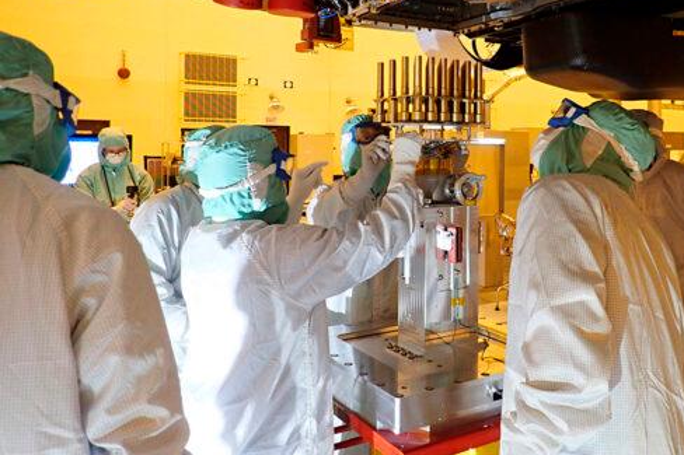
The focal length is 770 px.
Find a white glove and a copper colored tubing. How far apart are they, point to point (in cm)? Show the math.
White glove: pixel (302, 189), depth ≈ 208.6 cm
Copper colored tubing: pixel (393, 91), depth ≈ 214.0 cm
Offset in the image plane ≈ 36.3 cm
Depth offset = 214.0 − 208.6 = 5.4 cm
Straight-line distance = √(offset in the image plane² + depth offset²) = √(36.3² + 5.4²) = 36.7 cm
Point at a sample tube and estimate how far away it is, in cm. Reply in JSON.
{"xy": [418, 91], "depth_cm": 207.4}
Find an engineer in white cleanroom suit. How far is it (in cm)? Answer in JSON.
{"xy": [170, 238], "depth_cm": 224.2}
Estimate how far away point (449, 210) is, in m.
1.925
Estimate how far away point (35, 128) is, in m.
1.263
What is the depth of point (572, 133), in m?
1.691
